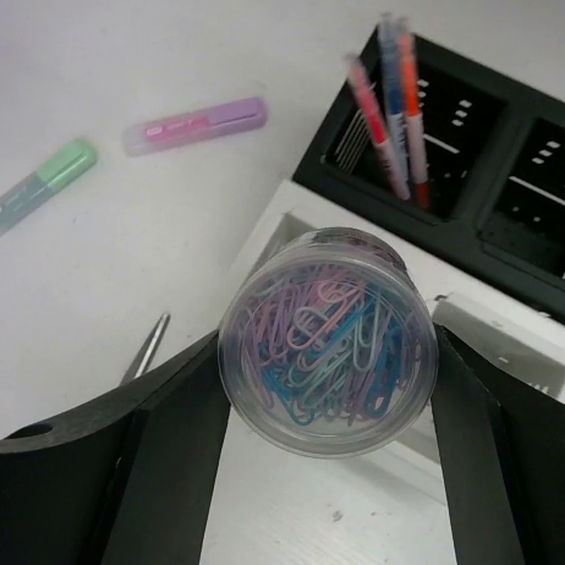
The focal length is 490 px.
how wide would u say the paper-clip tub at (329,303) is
approximately 5.8 centimetres
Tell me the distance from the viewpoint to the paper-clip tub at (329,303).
approximately 12.4 centimetres
